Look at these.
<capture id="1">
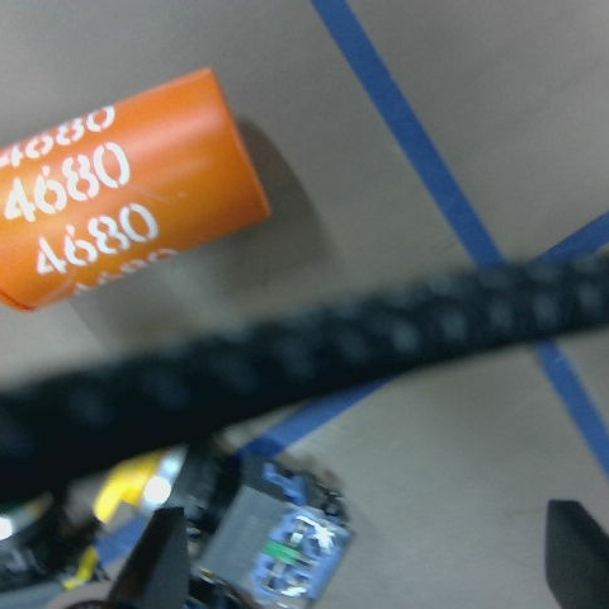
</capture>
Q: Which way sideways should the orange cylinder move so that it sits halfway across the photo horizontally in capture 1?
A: right
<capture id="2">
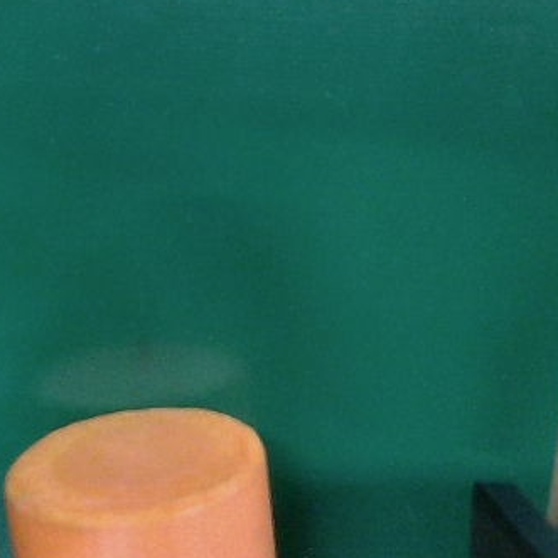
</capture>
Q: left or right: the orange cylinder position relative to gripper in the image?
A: left
